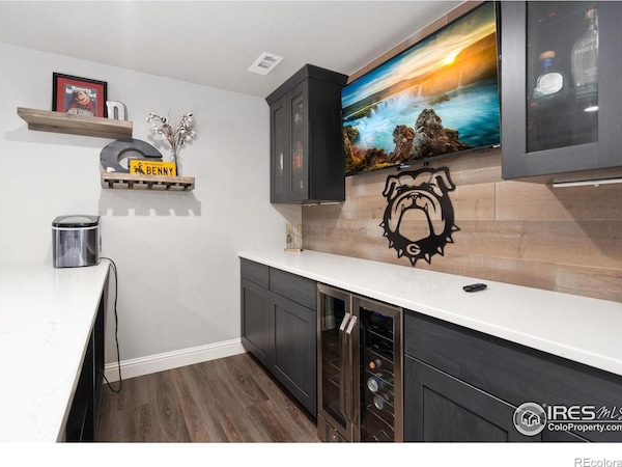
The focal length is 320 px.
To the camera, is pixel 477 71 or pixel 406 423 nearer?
pixel 406 423

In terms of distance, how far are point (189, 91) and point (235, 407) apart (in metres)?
2.50

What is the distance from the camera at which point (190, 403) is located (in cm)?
216

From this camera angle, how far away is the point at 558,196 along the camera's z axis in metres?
1.39

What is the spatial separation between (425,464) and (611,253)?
1222 mm

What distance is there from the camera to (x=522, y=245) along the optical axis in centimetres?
152

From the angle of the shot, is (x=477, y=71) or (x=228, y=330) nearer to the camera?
(x=477, y=71)

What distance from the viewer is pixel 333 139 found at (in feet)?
8.37

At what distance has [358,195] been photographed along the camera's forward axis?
2522mm

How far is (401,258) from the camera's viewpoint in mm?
2139

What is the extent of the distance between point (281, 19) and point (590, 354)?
208cm

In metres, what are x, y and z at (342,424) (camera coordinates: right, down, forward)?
(0.16, 0.97, 1.63)

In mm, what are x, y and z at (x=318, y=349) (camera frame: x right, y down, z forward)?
(43, 649, 1811)

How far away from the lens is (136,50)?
87.9 inches

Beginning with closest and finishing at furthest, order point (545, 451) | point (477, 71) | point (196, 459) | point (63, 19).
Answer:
point (196, 459) < point (545, 451) < point (477, 71) < point (63, 19)

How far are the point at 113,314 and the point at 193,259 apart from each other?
2.35ft

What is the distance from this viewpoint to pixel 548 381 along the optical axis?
875mm

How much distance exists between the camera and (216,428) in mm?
1902

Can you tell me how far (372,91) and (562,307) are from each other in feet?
5.47

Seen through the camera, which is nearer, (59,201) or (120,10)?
(120,10)

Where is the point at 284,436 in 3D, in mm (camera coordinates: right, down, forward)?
(-152, 1155, 1837)

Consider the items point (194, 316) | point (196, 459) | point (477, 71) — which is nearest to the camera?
point (196, 459)

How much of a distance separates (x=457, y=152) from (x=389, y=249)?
0.79 m
